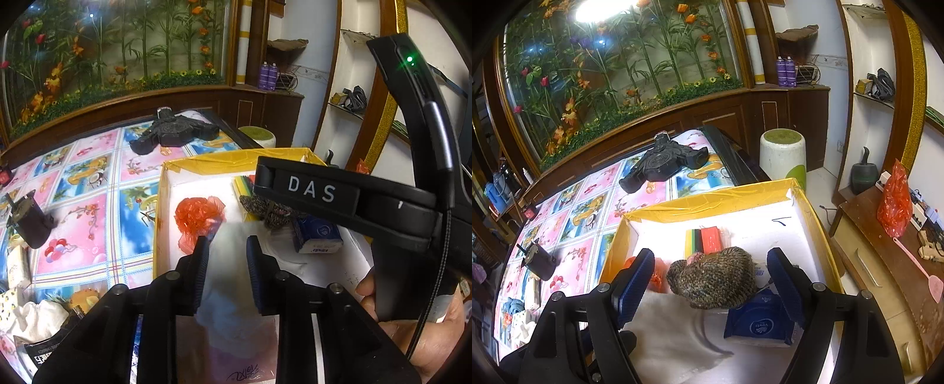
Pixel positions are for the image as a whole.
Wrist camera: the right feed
[INFO] distant one of the blue tissue pack seen at 761,325, the white cloth seen at 673,325: the white cloth
[INFO] direct distance the blue tissue pack seen at 761,325–the white cloth seen at 673,325: 8.7 cm
[INFO] the brown knitted hat seen at 716,283 depth from viewpoint: 10.7 cm
[INFO] the white stool seen at 783,151 distance to camera: 87.4 cm
